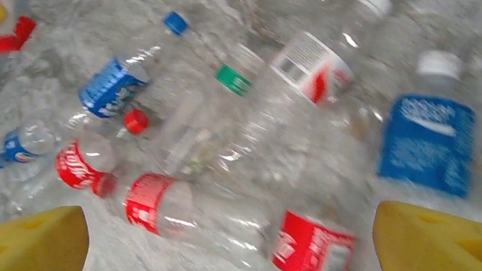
1. If the image were rotated 180 degrees in its own plane, which side of the Pocari Sweat bottle at <428, 140> would the red cap at <137, 120> be on, right or left?
(a) right
(b) left
a
2. If depth is the z coordinate along the optical axis, pointing away from the lens, is the depth of the Pocari Sweat bottle at <428, 140> lower than that of the red cap at <137, 120>?
(a) yes
(b) no
a
3. Suppose the Pocari Sweat bottle at <428, 140> were placed in the red cap at <137, 120>'s spot. Would it appear larger in the camera image than it does now?
(a) no
(b) yes
a
4. If you numbered the Pocari Sweat bottle at <428, 140> and the red cap at <137, 120> from right to left, which would get number 1: the Pocari Sweat bottle at <428, 140> or the red cap at <137, 120>?
(a) the Pocari Sweat bottle
(b) the red cap
a
